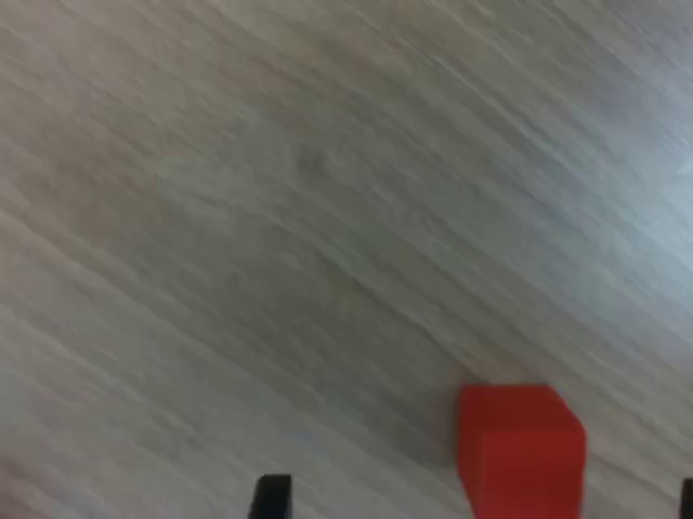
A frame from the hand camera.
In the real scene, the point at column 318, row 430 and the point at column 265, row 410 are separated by 16mm, point to point.
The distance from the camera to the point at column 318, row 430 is 180mm.
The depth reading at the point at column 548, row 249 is 172mm.
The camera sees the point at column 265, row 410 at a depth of 178mm.
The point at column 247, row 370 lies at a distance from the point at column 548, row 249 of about 85mm.
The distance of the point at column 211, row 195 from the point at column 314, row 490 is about 86mm.
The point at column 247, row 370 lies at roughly 175mm from the camera.
